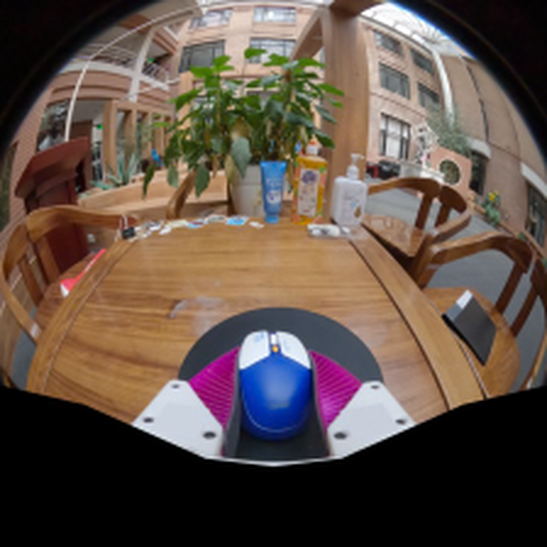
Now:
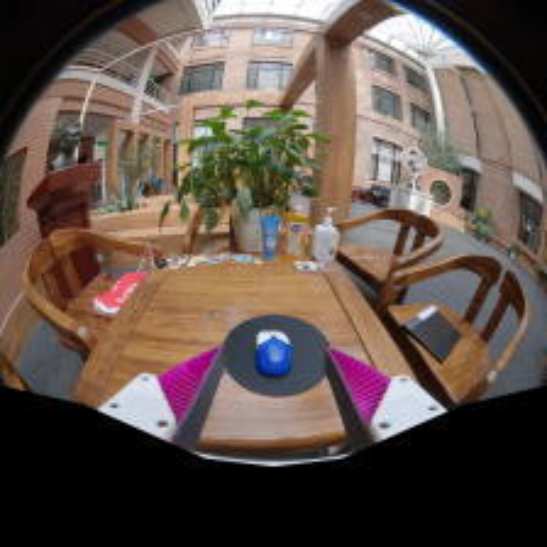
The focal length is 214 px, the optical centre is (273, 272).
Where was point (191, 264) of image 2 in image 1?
[165, 231]
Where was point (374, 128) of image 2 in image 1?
[382, 104]
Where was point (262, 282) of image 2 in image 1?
[260, 252]
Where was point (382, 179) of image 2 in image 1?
[390, 155]
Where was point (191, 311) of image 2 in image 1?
[144, 300]
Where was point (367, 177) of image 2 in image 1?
[375, 151]
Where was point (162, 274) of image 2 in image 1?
[125, 247]
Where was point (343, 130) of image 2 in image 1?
[355, 92]
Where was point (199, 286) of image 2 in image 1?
[165, 261]
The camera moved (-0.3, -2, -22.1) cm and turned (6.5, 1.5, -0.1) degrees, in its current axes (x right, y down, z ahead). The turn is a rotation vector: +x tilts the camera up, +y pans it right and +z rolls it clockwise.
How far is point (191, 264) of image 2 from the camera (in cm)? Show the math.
Same point in image 1: (165, 231)
Lens distortion: too large to triangulate
Depth by eye ≈ 71.0 cm
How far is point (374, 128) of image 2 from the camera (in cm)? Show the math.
Same point in image 1: (382, 104)
Lens distortion: too large to triangulate
Depth by eye ≈ 538.5 cm
